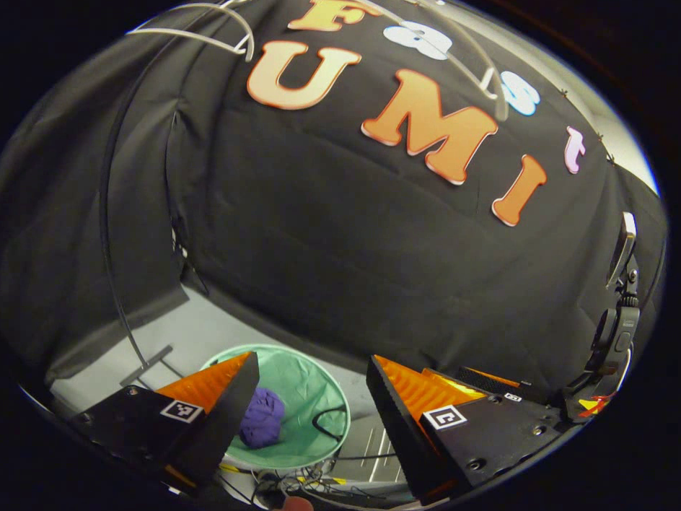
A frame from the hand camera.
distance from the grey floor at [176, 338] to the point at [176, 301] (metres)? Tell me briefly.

0.210 m

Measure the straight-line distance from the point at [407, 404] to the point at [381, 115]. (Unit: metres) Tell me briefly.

I get 0.662 m.

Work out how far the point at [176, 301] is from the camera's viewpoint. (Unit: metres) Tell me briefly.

Depth: 0.829 m.

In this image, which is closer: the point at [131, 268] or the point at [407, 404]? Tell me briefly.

It's the point at [407, 404].

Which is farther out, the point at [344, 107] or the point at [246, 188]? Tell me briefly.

The point at [246, 188] lies farther out.

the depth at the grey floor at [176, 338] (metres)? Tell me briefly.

0.705 m, roughly.

